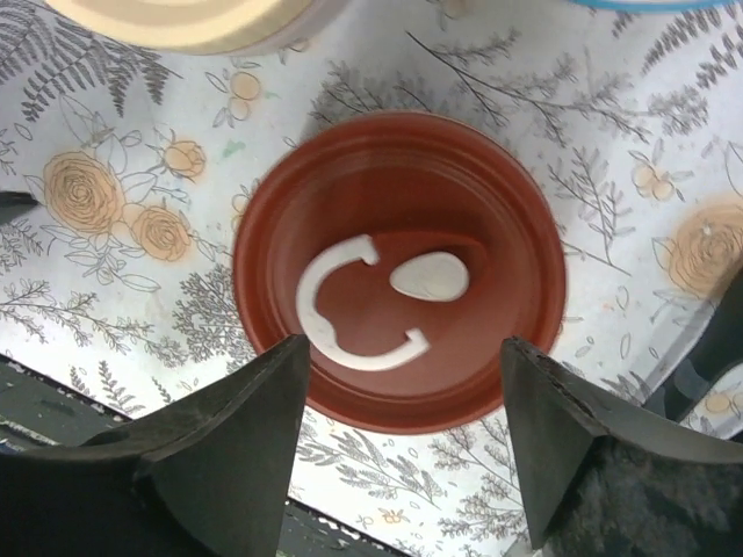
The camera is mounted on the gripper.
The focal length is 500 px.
Q: Sorting by position in the frame with the lowest in the image listed first, which of the cream lid at pixel <185, 26> or the red lid at pixel <399, 188> comes first? Return JSON.
A: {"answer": "the red lid"}
Q: A gripper sweeps horizontally across the image from the right edge to the left edge. Which does it pass first, the red lid at pixel <399, 188> or the cream lid at pixel <185, 26>? Return JSON.
A: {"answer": "the red lid"}
Q: Measuring x from the photo's centre, increasing to the left, is the cream lid at pixel <185, 26>'s horizontal error negative or positive? Return JSON.
A: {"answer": "positive"}
